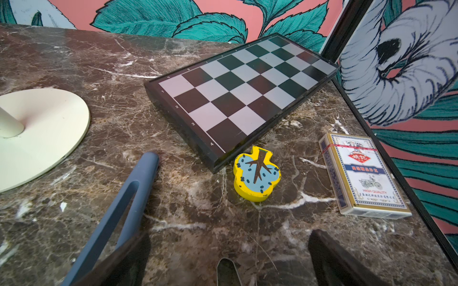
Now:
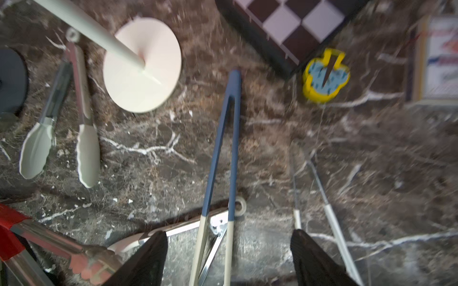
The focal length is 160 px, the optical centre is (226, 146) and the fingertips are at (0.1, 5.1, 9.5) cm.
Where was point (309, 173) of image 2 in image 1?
out of view
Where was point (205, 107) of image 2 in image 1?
[93, 198]
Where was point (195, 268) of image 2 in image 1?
out of view
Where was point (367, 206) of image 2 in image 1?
out of view
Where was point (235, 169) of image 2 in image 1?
out of view
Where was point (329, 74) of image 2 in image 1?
[260, 169]
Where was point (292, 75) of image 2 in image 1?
[219, 166]
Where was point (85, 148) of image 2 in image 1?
out of view
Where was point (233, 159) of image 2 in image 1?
out of view
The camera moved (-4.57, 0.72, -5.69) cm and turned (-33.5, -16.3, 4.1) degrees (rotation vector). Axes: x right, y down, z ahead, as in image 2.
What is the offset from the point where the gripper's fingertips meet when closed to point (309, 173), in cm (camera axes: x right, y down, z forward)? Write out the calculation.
Match in image 1: out of view, so can't triangulate
Depth by eye: about 20.7 cm
Right of the camera: about 10.7 cm
Down from the camera: about 3.2 cm
From the fingertips = (right, down, depth) - fingertips = (10.7, 3.2, 20.7) - (0.1, 5.1, 9.5) = (10.6, -1.9, 11.2) cm
Between the fingers? no
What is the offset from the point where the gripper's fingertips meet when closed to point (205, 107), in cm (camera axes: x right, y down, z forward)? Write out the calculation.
Match in image 1: (93, 198)
Lens distortion: small
With the camera's turn undone = (93, 198) rotated by (33.5, 16.3, -4.1) degrees = (159, 107)
Disparity in x = 159 - 205 = -46 px
Pixels from centre = 159 - 226 = -67 px
Depth = (focal length * move right - pixels from centre * move ahead) / disparity = (160 * (-4.57) - (-67) * (-5.69)) / (-46) = (-731.2 - 381.23) / (-46) = -1112.43 / (-46) = 24.2 cm
Right of the camera: about -3.2 cm
Down from the camera: about -5.5 cm
From the fingertips = (right, down, depth) - fingertips = (-3.2, -5.5, 24.2) - (0.1, 5.1, 9.5) = (-3.3, -10.6, 14.7) cm
Between the fingers? no
